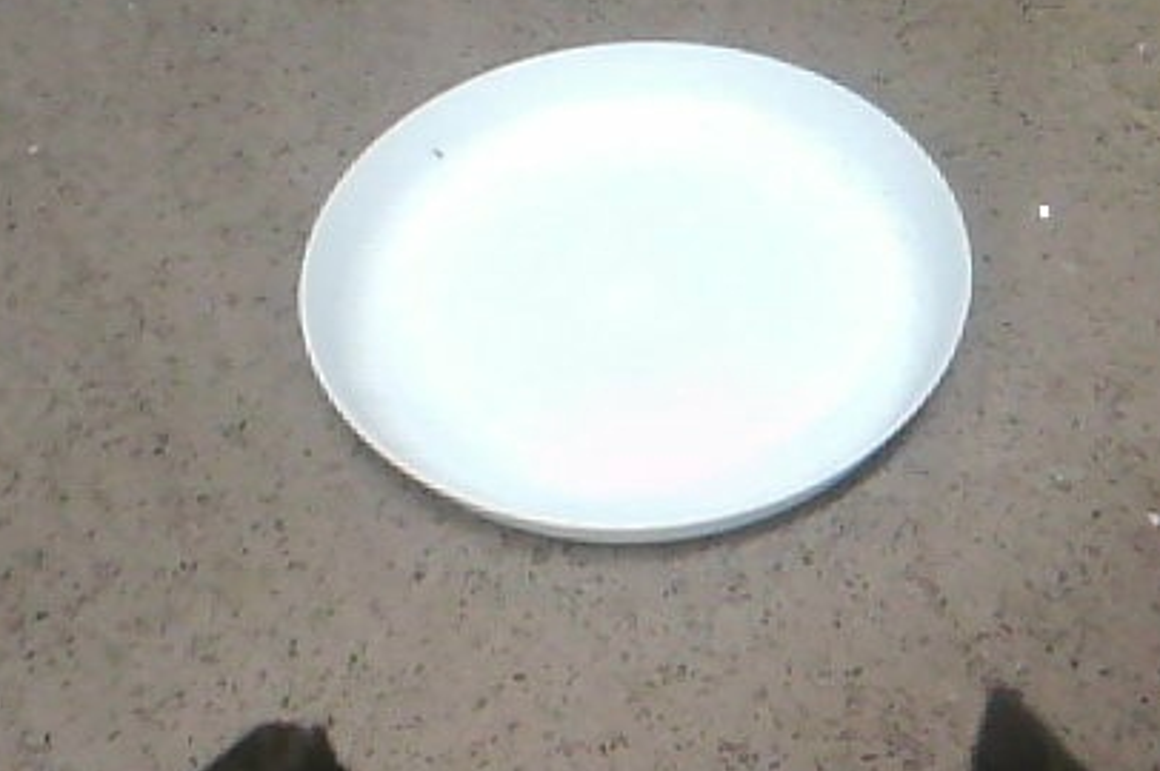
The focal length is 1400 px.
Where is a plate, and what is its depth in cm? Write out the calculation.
Pixel: (632, 286)
Edge pixels: (301, 292), (970, 292)
Size in pixels = 970 - 301 = 669 px
True size ≈ 18.1 cm
Depth = focal length · true size / size in pixels = 1400 · 18.1 / 669 = 37.9 cm
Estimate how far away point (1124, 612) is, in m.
0.336
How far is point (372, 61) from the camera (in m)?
0.467
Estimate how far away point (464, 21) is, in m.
0.476
